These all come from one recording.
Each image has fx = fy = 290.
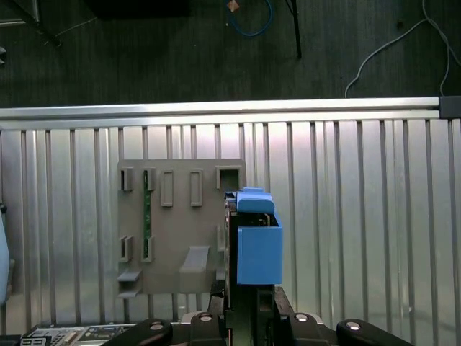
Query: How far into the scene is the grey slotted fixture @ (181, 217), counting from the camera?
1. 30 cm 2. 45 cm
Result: 2. 45 cm
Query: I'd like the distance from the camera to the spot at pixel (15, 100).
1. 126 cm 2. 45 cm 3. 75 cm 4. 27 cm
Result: 1. 126 cm
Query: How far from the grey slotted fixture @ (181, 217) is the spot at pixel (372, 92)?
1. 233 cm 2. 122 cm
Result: 2. 122 cm
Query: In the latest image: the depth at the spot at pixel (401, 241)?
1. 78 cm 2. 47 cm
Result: 2. 47 cm
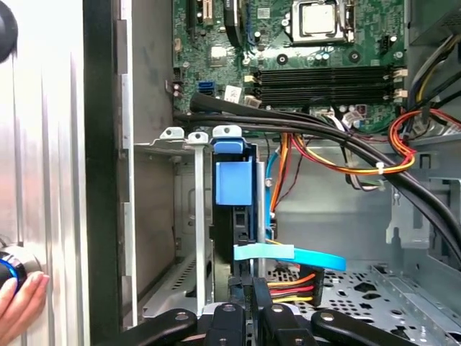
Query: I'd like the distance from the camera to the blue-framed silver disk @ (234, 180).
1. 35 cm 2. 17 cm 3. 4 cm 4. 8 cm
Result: 2. 17 cm
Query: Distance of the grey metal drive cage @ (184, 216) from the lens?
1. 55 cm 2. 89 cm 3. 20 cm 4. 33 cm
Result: 4. 33 cm
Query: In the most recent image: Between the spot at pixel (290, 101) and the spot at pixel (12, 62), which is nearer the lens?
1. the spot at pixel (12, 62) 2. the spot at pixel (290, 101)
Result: 2. the spot at pixel (290, 101)
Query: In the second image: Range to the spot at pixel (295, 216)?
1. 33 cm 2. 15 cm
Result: 1. 33 cm
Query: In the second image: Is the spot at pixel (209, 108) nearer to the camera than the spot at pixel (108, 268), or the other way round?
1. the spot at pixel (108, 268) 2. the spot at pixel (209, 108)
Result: 1. the spot at pixel (108, 268)
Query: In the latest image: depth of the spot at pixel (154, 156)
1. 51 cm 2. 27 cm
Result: 2. 27 cm
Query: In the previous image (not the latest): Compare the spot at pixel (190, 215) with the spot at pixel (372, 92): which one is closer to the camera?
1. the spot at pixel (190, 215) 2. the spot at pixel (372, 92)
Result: 1. the spot at pixel (190, 215)
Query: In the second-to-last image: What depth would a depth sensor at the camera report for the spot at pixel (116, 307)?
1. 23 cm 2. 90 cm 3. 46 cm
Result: 3. 46 cm
